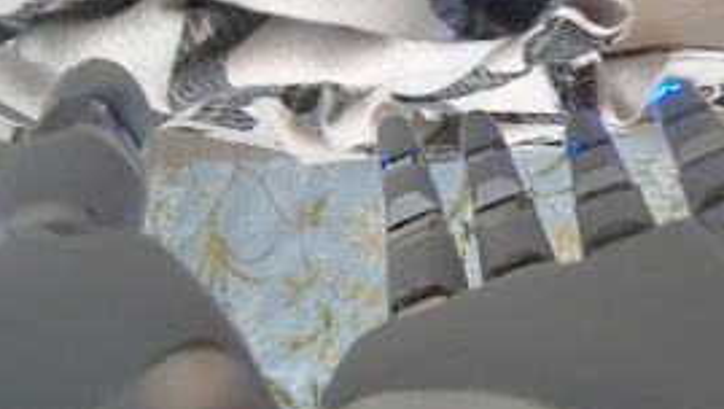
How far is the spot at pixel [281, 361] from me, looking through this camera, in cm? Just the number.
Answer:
79.1
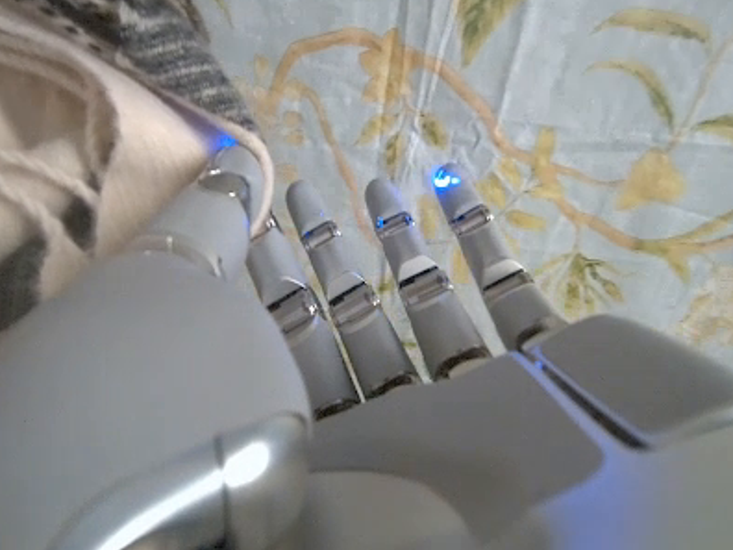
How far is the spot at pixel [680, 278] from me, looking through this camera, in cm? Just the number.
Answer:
32.3
